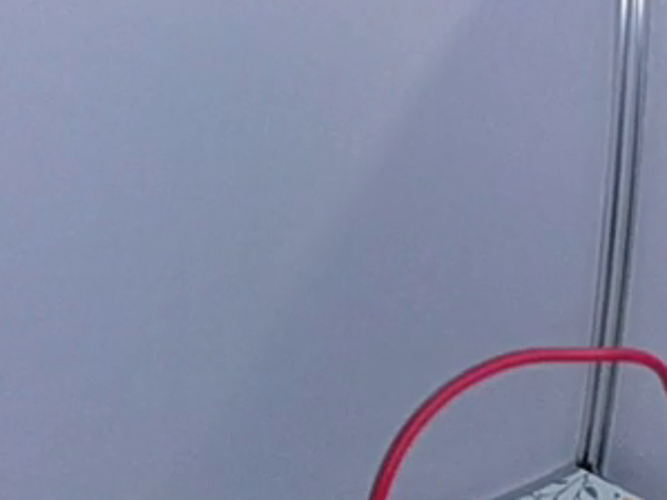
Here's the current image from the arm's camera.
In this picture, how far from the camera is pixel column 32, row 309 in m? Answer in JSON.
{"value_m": 0.566}
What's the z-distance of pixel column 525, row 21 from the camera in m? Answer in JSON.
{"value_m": 0.782}
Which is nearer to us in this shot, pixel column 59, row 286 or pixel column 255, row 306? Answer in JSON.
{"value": "pixel column 59, row 286"}
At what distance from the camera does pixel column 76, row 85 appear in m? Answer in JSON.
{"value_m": 0.554}
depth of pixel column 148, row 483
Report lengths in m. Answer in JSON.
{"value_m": 0.648}
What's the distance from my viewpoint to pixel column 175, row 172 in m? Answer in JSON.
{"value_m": 0.611}
